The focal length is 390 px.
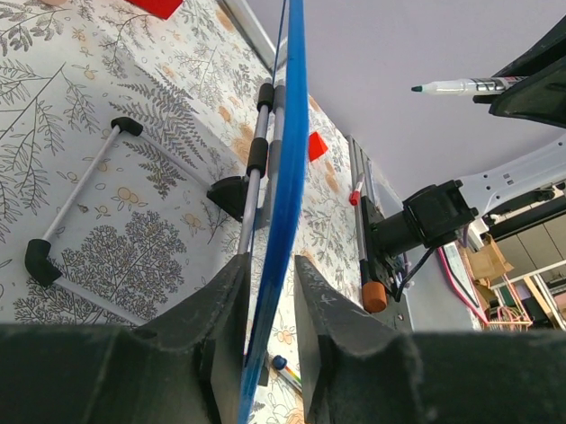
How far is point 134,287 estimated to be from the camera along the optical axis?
24.3 cm

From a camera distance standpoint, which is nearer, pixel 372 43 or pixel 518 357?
pixel 518 357

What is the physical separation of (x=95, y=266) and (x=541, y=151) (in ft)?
1.95

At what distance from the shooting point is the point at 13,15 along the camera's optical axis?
0.885ft

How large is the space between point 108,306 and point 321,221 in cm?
34.4

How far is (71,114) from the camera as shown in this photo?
27.0 centimetres

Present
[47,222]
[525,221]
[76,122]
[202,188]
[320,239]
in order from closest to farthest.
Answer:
[47,222] → [76,122] → [202,188] → [320,239] → [525,221]

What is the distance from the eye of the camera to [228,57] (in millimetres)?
542

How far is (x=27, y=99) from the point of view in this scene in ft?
0.81

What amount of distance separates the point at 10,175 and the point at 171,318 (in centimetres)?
18.8

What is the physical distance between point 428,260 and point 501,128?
33.2cm

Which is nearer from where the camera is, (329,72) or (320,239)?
(320,239)

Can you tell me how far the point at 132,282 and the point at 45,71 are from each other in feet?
0.54

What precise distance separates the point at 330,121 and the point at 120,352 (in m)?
0.80

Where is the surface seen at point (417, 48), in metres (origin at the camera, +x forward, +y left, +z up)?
(0.750, -0.261, 0.317)

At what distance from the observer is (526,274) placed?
13.288ft

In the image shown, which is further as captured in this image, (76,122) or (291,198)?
(76,122)

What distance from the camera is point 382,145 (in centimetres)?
89.3

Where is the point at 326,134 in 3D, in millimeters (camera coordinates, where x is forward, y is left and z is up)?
(739, -82, 148)

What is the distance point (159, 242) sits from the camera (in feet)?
0.92

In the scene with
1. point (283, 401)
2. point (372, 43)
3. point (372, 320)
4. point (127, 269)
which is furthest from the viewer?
point (372, 43)

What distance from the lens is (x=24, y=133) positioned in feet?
0.76

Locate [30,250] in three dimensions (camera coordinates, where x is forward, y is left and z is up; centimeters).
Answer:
(19.9, 13.3, -2.0)
